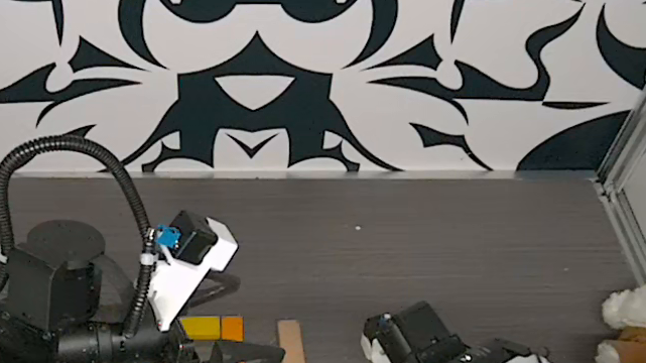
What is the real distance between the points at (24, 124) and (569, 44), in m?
0.82
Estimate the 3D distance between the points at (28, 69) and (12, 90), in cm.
4.3
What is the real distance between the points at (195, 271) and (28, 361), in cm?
14.1
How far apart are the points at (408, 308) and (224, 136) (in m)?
0.56
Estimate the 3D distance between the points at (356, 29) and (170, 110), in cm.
30.4
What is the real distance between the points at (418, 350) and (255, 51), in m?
0.55
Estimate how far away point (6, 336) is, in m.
0.56
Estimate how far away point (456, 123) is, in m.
1.21
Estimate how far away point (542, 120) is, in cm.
120.0
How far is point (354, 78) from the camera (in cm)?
113.8
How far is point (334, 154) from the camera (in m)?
1.24
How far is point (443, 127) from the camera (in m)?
1.21
